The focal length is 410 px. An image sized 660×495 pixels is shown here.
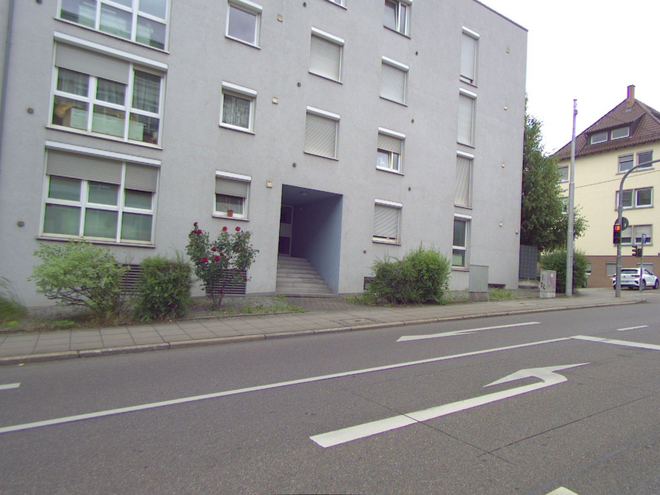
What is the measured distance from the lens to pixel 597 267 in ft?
117

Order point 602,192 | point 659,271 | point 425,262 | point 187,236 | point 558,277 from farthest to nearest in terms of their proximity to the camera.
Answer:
point 602,192
point 659,271
point 558,277
point 425,262
point 187,236

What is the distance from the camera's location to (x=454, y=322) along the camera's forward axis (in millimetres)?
10047

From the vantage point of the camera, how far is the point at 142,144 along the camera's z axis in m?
11.4

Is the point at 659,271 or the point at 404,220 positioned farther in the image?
the point at 659,271

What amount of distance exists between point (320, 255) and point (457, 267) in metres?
6.59

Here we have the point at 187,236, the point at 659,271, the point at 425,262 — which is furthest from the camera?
the point at 659,271

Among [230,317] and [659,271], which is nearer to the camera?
[230,317]

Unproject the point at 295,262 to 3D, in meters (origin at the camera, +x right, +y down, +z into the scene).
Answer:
(-1.40, 0.58, 16.11)

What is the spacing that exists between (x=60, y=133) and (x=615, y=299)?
1964 centimetres

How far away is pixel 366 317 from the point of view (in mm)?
10308

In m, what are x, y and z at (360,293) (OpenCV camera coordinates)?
(1.02, 1.49, 13.66)

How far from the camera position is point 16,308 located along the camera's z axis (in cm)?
879

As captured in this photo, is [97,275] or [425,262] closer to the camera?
[97,275]

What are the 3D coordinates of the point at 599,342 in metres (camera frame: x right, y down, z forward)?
(4.94, 1.68, 7.58)

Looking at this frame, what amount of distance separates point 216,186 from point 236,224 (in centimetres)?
261

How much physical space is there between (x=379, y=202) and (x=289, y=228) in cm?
449

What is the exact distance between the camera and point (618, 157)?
3506cm

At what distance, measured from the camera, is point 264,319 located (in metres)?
9.52

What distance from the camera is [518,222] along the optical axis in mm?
21557

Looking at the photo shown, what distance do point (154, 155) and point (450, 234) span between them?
12448mm

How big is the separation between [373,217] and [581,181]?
98.6 feet

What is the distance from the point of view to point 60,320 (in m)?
8.21
